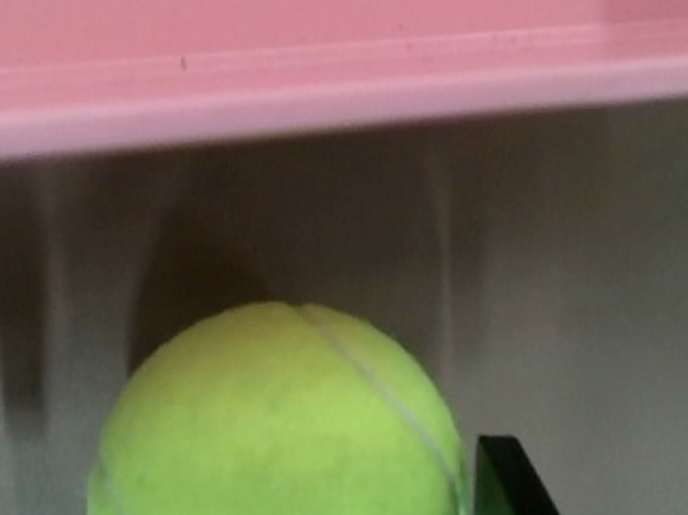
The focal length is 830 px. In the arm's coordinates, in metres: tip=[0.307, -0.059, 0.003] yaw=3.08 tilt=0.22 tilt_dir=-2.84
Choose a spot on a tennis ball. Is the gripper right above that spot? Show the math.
Tennis ball: at (280, 475)
Going straight down, the gripper lands at: (242, 454)
Error right in the picture ≈ -0.001 m
Error up in the picture ≈ 0.015 m (measured in the arm's xy plane; from this camera angle, the point appears below the landing spot)
Picture right, in the arm's axes = (cos(yaw), sin(yaw)) = (cos(3.08), sin(3.08)) = (-0.998, 0.062)
Picture up, in the arm's axes = (-sin(yaw), cos(yaw)) = (-0.062, -0.998)
Move = error right × picture right + error up × picture up = -0.001 × (-0.998, 0.062) + 0.015 × (-0.062, -0.998) = (0.000, -0.015) m
Target = tip + move = (0.307, -0.059) + (0.000, -0.015) = (0.307, -0.074) m
Distance to move = √(0.000² + (-0.015)²) = 0.015 m
Lined up (within 0.02 m)? 0.015 < 0.02, so yes
